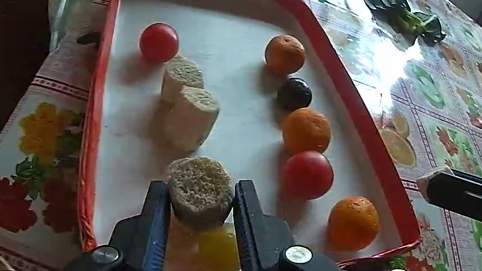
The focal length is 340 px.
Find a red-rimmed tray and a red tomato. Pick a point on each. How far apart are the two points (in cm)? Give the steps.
Red-rimmed tray: at (224, 19), depth: about 33.7 cm
Red tomato: at (306, 175), depth: about 19.6 cm
Offset in the image plane: about 13.5 cm
Depth offset = 33.7 - 19.6 = 14.1 cm
Distance = sqrt(offset in the image plane^2 + depth offset^2) = sqrt(13.5^2 + 14.1^2) = 19.5 cm
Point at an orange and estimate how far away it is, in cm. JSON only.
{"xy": [306, 128], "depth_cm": 22.0}
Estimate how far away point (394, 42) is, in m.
0.443
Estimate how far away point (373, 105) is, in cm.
31.5
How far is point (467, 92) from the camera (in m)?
0.428
